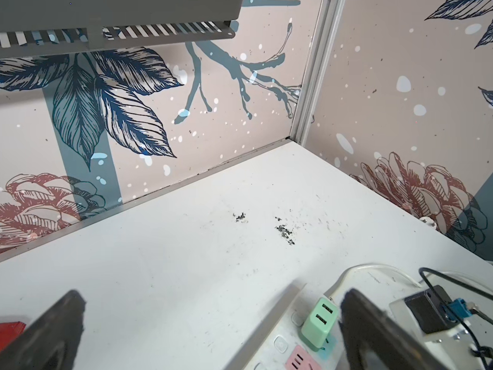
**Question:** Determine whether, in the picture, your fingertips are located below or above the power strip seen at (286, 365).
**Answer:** above

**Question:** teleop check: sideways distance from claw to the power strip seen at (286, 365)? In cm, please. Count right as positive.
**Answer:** 9.4

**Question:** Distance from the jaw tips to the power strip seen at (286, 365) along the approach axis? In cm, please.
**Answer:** 11.3

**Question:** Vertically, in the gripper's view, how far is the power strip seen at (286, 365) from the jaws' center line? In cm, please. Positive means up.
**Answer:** -27.1

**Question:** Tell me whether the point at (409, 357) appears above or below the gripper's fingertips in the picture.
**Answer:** below

